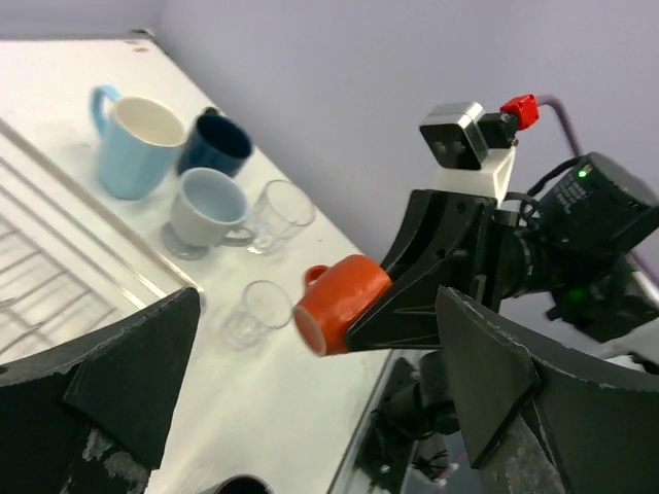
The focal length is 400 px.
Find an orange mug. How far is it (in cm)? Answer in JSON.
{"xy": [342, 290], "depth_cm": 25.7}
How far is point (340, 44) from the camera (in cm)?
67.9
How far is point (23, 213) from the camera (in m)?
0.422
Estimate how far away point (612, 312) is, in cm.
30.8
